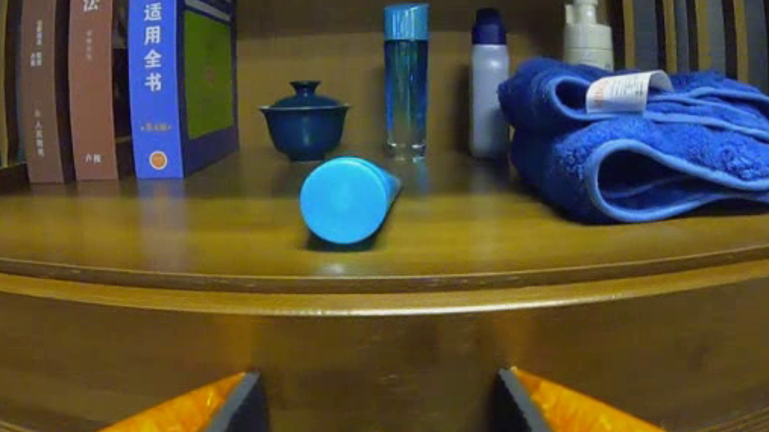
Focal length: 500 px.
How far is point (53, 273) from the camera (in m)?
0.145
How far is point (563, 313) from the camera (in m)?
0.135
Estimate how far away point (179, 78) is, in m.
0.323
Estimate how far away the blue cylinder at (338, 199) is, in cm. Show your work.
True size ≈ 3.3 cm
Endpoints: (302, 183), (384, 221)
Size in the image = √((384 - 302)² + (221 - 183)²) = 90 px
Distance = focal length × true size / size in the image = 500 × 3.3 / 90 = 18.3 cm
